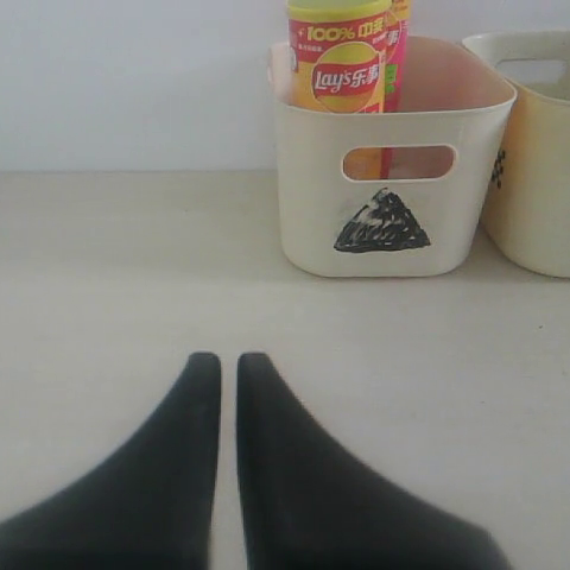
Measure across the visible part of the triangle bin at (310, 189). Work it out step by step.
Actual size ≈ 16.1 cm
Opposite edges: (277, 164), (497, 151)
Size in pixels = √((497 − 277)² + (164 − 151)²) = 220 px
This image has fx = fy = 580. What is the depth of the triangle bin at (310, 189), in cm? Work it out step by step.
Distance from the camera = focal length × actual size / size in pixels = 580 × 16.1 / 220 = 42.4 cm
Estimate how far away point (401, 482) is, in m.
0.319
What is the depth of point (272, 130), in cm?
66.6
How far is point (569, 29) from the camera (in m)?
0.599
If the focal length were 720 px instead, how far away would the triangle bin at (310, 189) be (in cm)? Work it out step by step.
Distance from the camera = focal length × actual size / size in pixels = 720 × 16.1 / 220 = 52.7 cm
